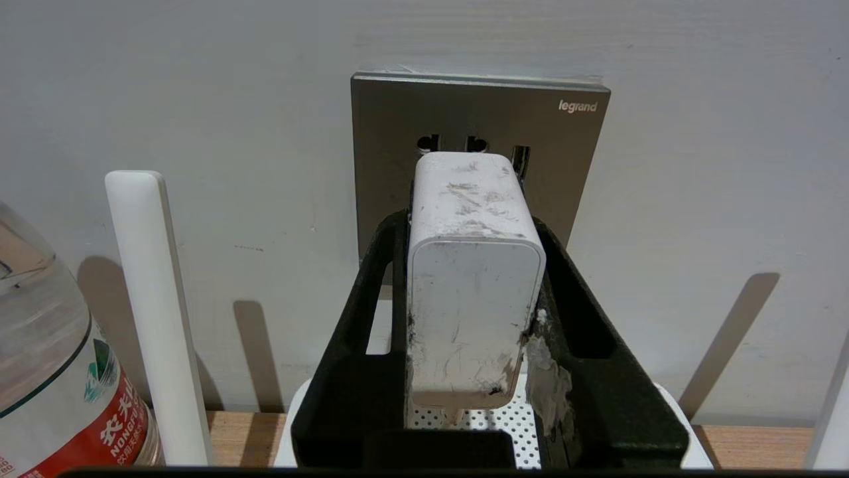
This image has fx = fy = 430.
the white adapter at <475, 266> physical width - 3.1 cm
the white adapter at <475, 266> real-world length - 7.2 cm
distance between the grey wall socket at <391, 133> and the white adapter at <475, 266> - 7.4 cm
nearer item, the grey wall socket at <391, 133> vs the white adapter at <475, 266> - the white adapter
